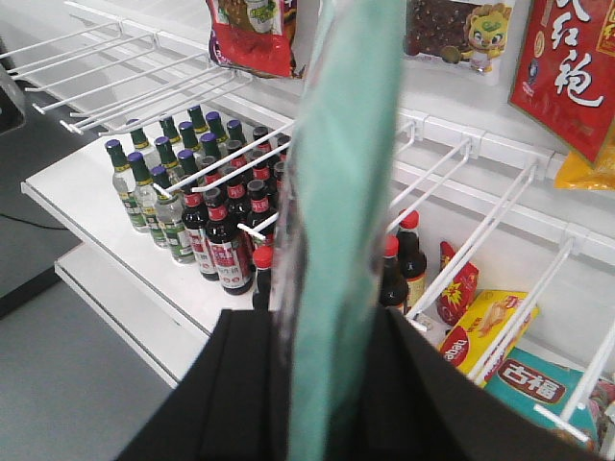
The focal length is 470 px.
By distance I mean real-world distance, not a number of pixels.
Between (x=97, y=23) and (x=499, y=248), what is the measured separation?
1.041 m

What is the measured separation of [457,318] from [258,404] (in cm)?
78.1

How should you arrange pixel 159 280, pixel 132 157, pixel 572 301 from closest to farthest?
1. pixel 572 301
2. pixel 132 157
3. pixel 159 280

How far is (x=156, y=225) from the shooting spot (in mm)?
993

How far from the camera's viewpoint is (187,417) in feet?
0.246

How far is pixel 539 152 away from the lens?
0.576 metres

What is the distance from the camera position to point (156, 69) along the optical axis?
1.074 metres

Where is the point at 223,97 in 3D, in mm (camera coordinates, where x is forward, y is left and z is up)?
(962, 168, 231)

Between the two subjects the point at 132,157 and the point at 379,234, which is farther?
the point at 132,157

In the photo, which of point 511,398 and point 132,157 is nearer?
point 511,398

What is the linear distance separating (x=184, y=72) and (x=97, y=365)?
0.912 metres

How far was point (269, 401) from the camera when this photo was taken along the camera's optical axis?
0.083 meters

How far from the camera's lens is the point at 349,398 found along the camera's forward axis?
0.277 feet

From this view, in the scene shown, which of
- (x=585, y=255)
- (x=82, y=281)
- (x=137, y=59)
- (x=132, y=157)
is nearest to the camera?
(x=585, y=255)

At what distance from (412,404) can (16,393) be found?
1.620 meters

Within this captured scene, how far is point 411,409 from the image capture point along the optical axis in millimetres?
82

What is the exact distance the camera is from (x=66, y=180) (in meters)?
1.283

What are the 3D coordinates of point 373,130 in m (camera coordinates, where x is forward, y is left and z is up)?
(0.074, -0.010, 0.013)

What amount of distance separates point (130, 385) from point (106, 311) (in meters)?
0.221

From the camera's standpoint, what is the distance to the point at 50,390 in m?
1.364

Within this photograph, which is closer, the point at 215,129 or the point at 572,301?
the point at 572,301

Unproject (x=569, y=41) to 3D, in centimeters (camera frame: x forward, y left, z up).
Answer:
(44.5, -24.5, 15.8)

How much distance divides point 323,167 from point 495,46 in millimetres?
505
